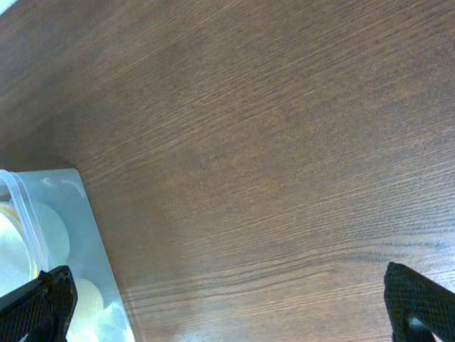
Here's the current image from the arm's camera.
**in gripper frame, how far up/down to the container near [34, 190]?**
Down by 79 mm.

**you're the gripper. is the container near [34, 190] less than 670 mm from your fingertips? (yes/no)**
Yes.

